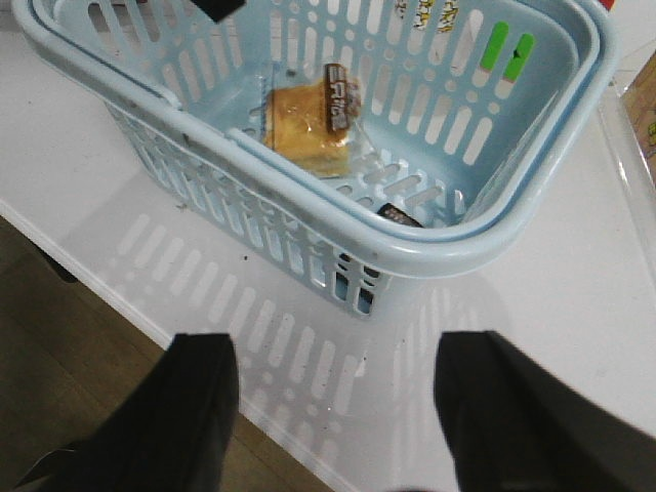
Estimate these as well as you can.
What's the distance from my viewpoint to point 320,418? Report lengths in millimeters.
358 millimeters
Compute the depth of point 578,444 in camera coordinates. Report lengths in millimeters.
71 millimeters
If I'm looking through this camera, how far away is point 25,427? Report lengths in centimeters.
108.6 centimeters
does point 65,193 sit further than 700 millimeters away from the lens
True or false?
False
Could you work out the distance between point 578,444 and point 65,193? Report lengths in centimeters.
45.3 centimeters
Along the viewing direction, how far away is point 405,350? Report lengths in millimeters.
385 millimeters
